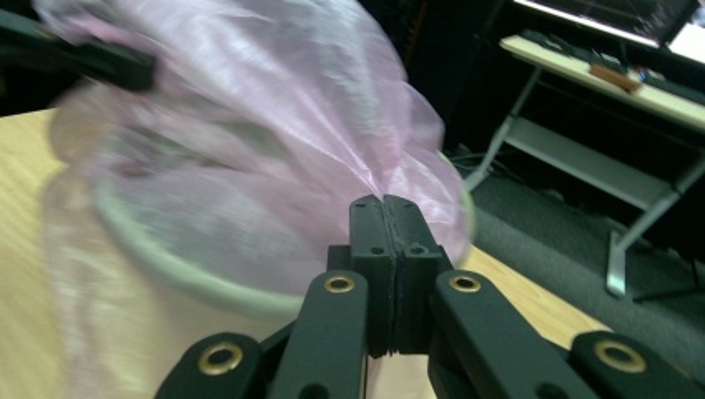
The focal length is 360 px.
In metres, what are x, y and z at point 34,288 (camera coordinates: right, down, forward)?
(-0.279, 0.077, 0.316)

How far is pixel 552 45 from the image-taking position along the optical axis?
4.552ft

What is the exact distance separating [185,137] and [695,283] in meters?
2.279

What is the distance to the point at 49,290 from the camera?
316mm

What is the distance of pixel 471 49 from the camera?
4.890 feet

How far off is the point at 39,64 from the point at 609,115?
1.974 m

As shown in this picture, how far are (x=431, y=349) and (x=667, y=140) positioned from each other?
1.976 m

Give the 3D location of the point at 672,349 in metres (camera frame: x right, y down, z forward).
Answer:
(1.181, 0.549, 1.319)

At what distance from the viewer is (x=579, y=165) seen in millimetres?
1701

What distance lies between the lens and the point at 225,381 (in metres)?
0.052

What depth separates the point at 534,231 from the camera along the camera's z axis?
5.587 feet

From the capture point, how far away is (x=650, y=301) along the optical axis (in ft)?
4.923

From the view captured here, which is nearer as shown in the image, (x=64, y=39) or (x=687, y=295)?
(x=64, y=39)

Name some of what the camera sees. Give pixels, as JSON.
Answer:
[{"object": "bag", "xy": [275, 140]}]

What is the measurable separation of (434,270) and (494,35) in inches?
65.41

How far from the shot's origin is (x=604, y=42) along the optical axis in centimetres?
143.6

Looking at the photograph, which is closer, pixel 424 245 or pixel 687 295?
pixel 424 245

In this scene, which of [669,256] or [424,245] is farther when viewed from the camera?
[669,256]
